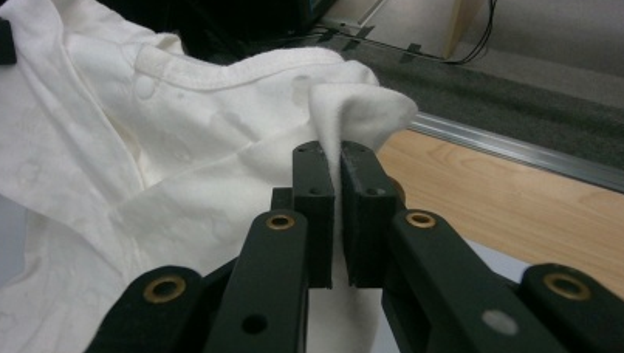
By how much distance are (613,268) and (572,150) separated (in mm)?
1106

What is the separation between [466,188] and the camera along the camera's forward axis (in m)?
0.293

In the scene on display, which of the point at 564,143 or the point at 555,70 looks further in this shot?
the point at 555,70

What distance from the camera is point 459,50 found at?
1.483 m

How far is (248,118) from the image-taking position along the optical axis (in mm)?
148

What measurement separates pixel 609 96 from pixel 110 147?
5.306 ft

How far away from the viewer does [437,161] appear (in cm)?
31.2

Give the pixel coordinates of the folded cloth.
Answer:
(358, 109)

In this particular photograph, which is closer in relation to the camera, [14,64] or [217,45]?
[14,64]

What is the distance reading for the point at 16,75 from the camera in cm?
18.4

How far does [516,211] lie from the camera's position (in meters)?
0.275

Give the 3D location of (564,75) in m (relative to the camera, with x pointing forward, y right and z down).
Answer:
(1.328, 0.988, -0.397)

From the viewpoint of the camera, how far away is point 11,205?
30.9cm

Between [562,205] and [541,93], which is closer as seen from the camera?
[562,205]

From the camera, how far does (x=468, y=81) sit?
53.73 inches

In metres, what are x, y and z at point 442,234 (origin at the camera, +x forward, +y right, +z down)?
(0.072, 0.028, 0.012)

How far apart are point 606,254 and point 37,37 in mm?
385

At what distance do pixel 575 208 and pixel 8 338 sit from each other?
43.3 centimetres
